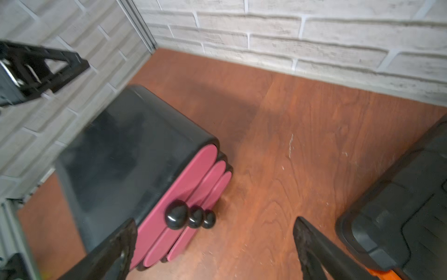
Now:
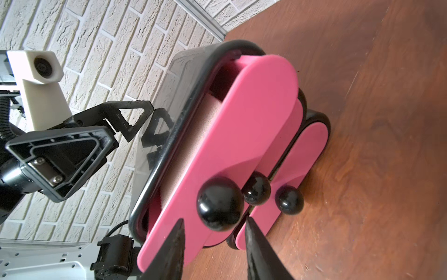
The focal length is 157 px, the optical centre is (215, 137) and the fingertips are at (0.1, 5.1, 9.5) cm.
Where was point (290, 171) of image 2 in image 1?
[211, 200]
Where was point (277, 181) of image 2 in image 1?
[204, 206]
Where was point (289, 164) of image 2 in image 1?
[212, 196]
